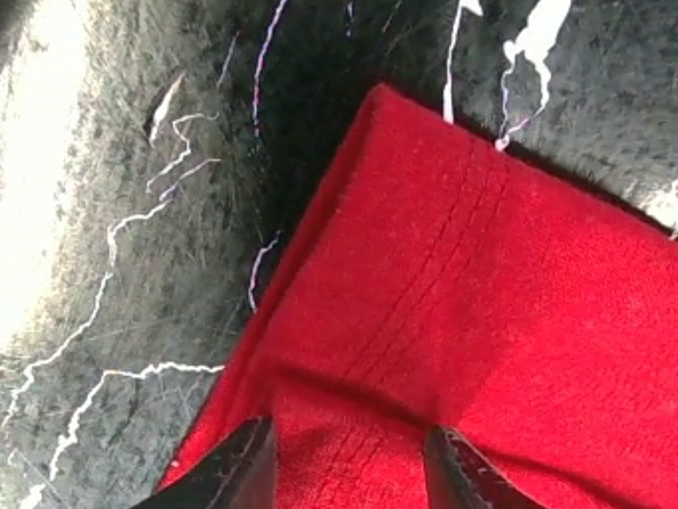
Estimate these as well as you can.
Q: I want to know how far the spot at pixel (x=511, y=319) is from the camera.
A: 14.1 cm
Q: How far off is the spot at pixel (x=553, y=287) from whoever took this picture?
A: 13.9 cm
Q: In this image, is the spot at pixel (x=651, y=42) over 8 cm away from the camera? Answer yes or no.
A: Yes
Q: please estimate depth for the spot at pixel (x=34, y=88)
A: 12.6 cm
